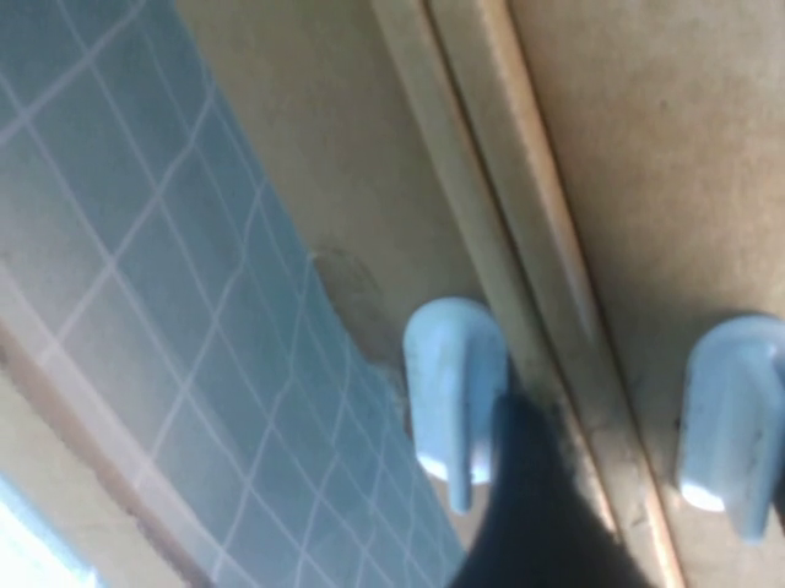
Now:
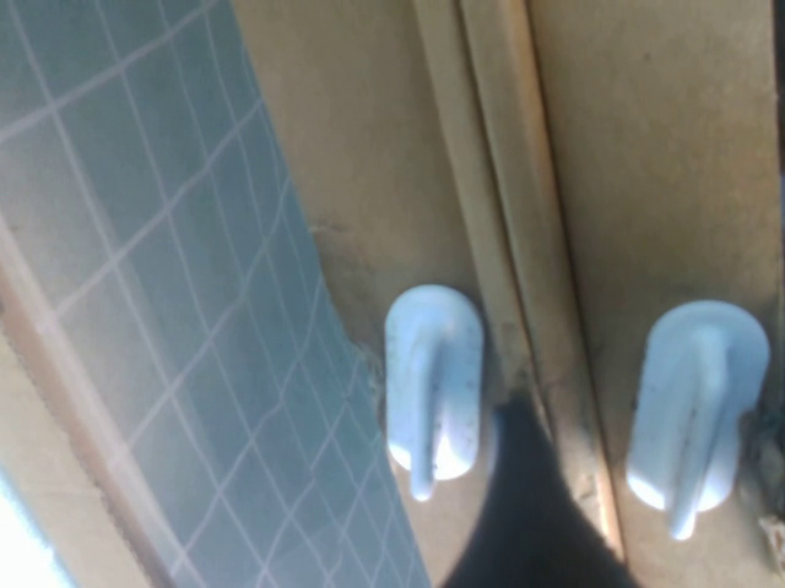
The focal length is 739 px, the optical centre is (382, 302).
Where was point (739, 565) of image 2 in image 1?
out of view
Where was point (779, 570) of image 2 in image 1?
out of view
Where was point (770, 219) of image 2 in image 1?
out of view
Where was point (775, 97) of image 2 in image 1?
out of view
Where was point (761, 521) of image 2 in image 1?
out of view
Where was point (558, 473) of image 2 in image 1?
on the gripper
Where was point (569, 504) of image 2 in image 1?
on the gripper
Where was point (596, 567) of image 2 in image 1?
on the gripper
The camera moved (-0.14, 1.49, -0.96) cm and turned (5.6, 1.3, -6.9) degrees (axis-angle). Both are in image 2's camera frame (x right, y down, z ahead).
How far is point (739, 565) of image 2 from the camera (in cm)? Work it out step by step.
Same point in image 1: out of view, so can't triangulate
Estimated depth ≈ 12.6 cm
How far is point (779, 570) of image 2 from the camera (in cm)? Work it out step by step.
Same point in image 1: out of view, so can't triangulate
Estimated depth ≈ 12.4 cm
